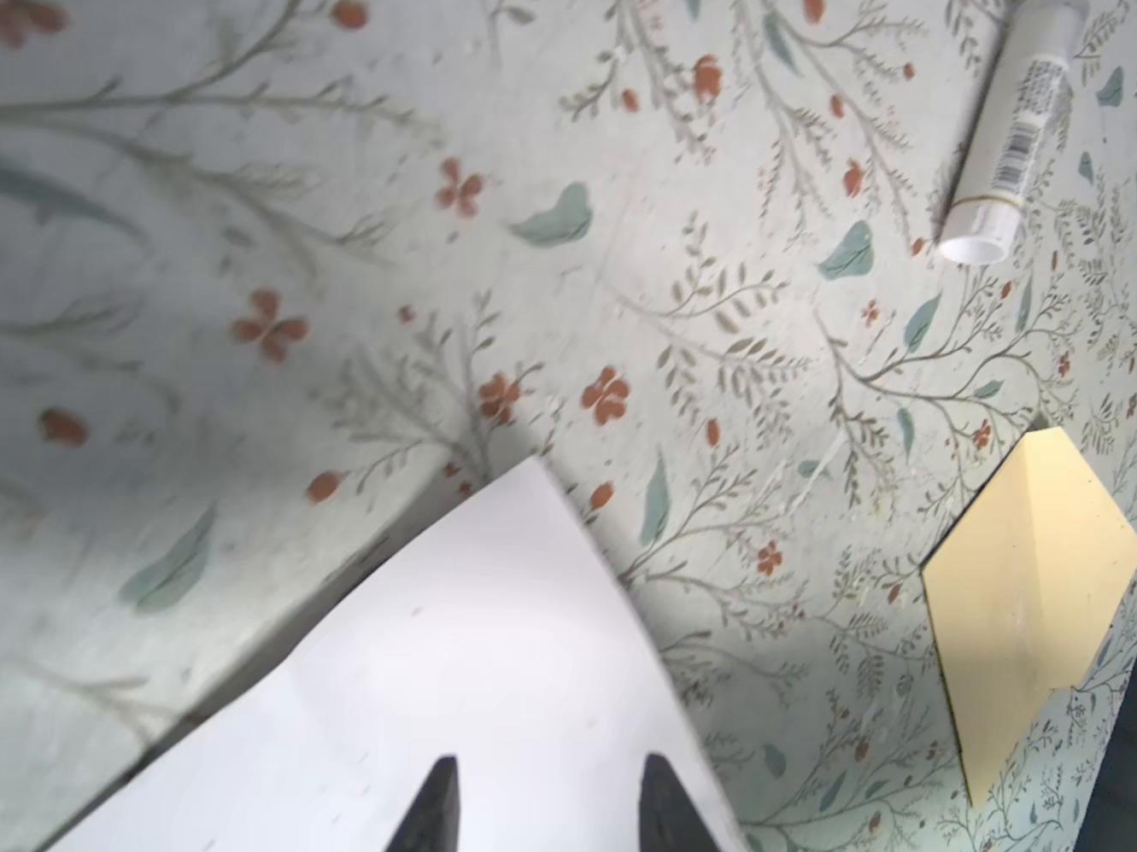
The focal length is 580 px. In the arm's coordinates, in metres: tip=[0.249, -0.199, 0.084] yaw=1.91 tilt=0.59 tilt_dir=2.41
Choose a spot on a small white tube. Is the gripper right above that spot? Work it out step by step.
Small white tube: at (1046, 32)
Where the gripper would land: (409, 622)
Offset right in the image ≈ 0.256 m
Offset up in the image ≈ 0.180 m
Image right, in the arm's axes = (cos(yaw), sin(yaw)) = (cos(1.91), sin(1.91)) = (-0.333, 0.943)
Image up, in the arm's axes = (-sin(yaw), cos(yaw)) = (-0.943, -0.333)
Move = offset right × image right + offset up × image up = 0.256 × (-0.333, 0.943) + 0.180 × (-0.943, -0.333) = (-0.255, 0.181) m
Goal = tip + move = (0.249, -0.199) + (-0.255, 0.181) = (-0.006, -0.018) m
Length of the move = √((-0.255)² + 0.181²) = 0.313 m
Lined up (within 0.02 m)? 0.313 ≥ 0.02, so no
